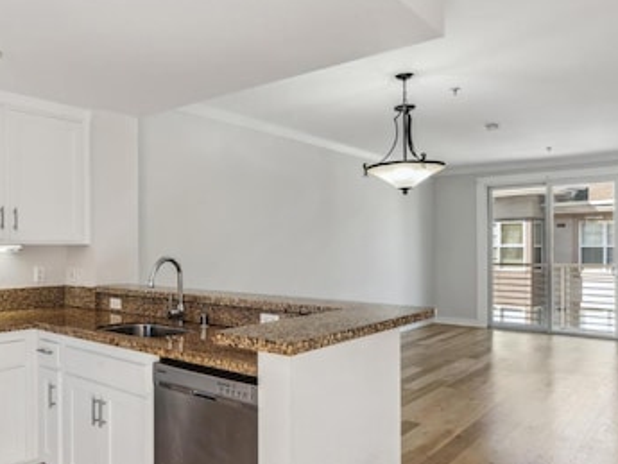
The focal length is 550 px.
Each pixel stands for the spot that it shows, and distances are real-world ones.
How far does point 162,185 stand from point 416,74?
6.90 ft

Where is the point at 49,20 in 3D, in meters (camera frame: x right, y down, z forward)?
(-1.13, -0.92, 2.26)

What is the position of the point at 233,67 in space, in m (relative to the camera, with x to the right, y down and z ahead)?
(-0.42, -0.88, 2.96)

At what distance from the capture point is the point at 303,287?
20.2 feet

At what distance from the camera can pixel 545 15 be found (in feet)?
10.9

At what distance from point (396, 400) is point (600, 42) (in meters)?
2.71

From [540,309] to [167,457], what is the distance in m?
7.58

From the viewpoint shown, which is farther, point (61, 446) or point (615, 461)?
point (615, 461)

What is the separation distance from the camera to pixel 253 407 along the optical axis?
193cm

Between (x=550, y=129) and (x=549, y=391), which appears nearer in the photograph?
(x=549, y=391)

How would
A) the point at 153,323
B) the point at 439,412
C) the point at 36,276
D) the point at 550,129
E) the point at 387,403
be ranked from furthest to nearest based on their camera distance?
the point at 550,129
the point at 439,412
the point at 36,276
the point at 153,323
the point at 387,403

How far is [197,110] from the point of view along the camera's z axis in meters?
4.74

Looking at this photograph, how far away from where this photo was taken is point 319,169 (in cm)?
656

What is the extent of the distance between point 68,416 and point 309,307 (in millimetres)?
1416

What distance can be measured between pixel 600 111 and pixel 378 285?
10.9 feet

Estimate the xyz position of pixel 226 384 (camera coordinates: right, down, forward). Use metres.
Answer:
(-0.31, 0.57, 2.00)

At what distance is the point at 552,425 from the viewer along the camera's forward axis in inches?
169

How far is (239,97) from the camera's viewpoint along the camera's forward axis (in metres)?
4.61

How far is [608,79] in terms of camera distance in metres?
4.64

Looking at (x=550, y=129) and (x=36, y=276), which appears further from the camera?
(x=550, y=129)

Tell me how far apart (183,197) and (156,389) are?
8.42 feet

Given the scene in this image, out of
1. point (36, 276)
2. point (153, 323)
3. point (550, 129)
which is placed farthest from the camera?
point (550, 129)

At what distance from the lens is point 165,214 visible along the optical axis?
14.5 ft
